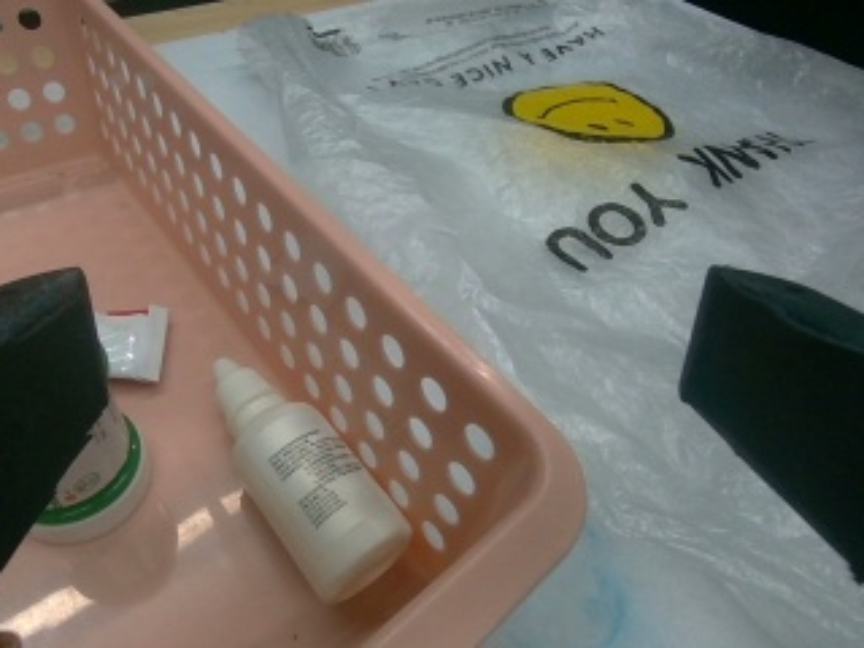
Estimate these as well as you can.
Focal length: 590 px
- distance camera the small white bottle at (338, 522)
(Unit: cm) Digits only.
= 15.1
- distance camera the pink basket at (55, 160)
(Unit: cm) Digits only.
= 28.1
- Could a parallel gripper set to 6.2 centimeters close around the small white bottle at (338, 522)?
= yes
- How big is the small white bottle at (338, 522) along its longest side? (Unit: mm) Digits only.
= 83
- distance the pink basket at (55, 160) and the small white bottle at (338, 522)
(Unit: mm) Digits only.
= 232
